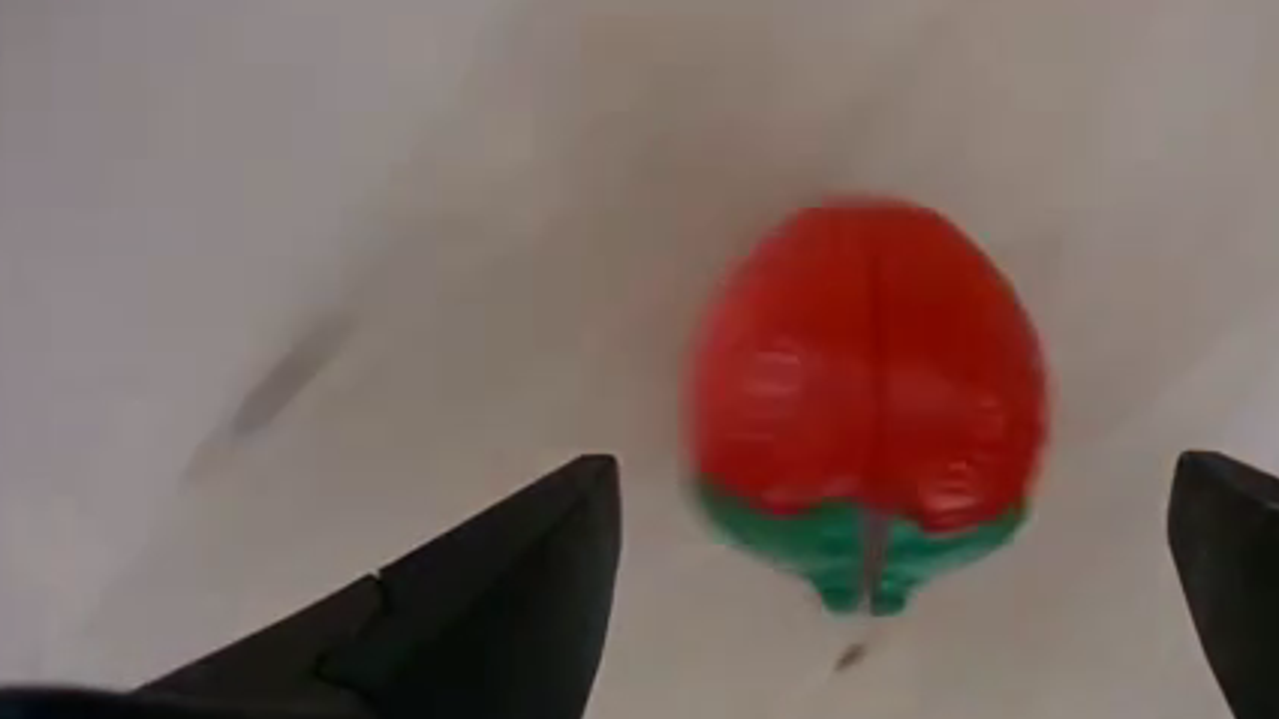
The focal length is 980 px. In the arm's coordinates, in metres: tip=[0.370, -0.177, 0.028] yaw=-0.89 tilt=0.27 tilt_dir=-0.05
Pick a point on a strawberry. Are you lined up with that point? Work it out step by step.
Strawberry: pixel (868, 401)
Where the gripper would land: (872, 495)
Gap right in the image ≈ -0.003 m
Gap up in the image ≈ 0.013 m
Image right, in the arm's axes = (cos(yaw), sin(yaw)) = (cos(-0.89), sin(-0.89)) = (0.629, -0.777)
Image up, in the arm's axes = (-sin(yaw), cos(yaw)) = (0.777, 0.629)
Move = gap right * image right + gap up * image up = -0.003 * (0.629, -0.777) + 0.013 * (0.777, 0.629) = (0.008, 0.011) m
Target = tip + move = (0.370, -0.177) + (0.008, 0.011) = (0.378, -0.166) m
Distance to move = sqrt(0.008^2 + 0.011^2) = 0.014 m
Lined up (within 0.02 m)? 0.014 < 0.02, so yes
